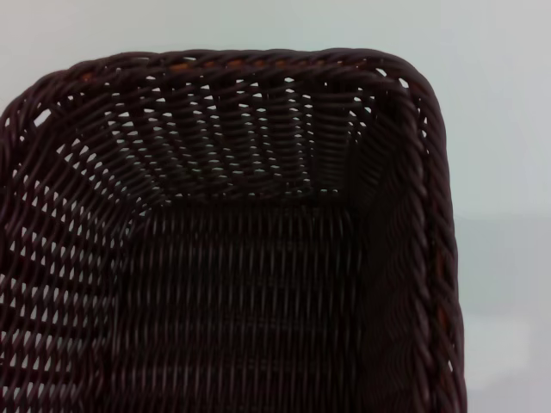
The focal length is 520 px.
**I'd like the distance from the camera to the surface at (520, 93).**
Roughly 388 millimeters.

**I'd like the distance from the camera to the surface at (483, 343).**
Roughly 327 millimeters.

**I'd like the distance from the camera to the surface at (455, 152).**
Roughly 376 millimeters.

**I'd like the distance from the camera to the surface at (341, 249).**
Roughly 352 millimeters.

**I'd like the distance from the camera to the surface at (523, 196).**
Roughly 357 millimeters.

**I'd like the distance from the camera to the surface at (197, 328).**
Roughly 346 millimeters.

